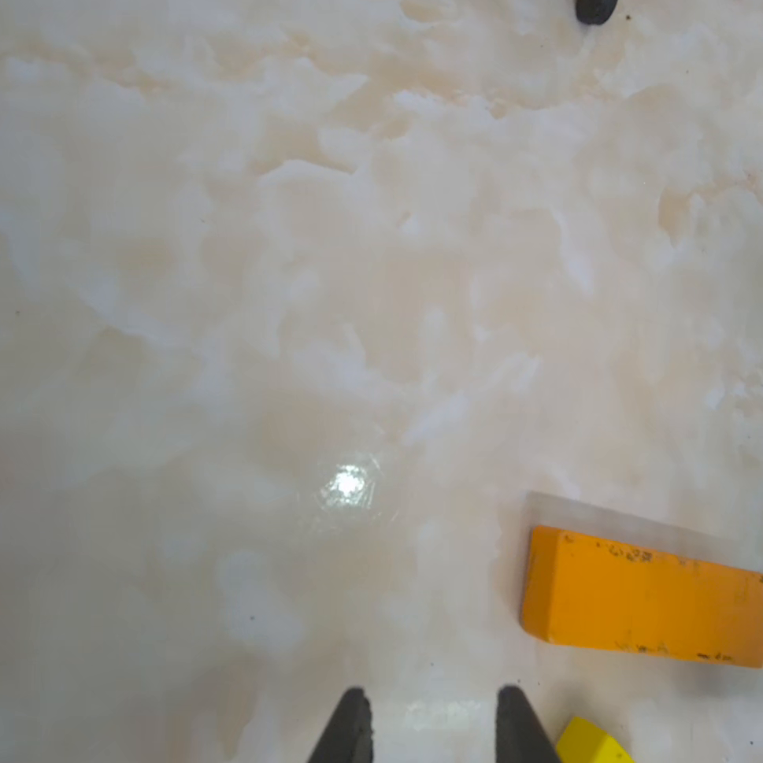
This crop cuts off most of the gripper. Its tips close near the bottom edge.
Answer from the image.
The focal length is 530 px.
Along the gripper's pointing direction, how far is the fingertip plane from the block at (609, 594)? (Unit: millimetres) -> 48 millimetres
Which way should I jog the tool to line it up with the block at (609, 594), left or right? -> Right
